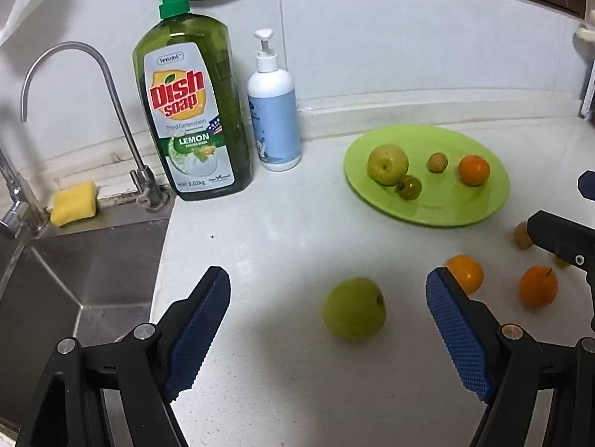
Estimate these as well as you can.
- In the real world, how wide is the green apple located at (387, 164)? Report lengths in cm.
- 4.8 cm
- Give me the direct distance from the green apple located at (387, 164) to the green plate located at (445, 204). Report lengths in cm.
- 8.4 cm
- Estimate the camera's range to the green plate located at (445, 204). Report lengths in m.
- 0.341 m
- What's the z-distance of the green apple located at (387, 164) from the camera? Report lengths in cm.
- 34.6 cm
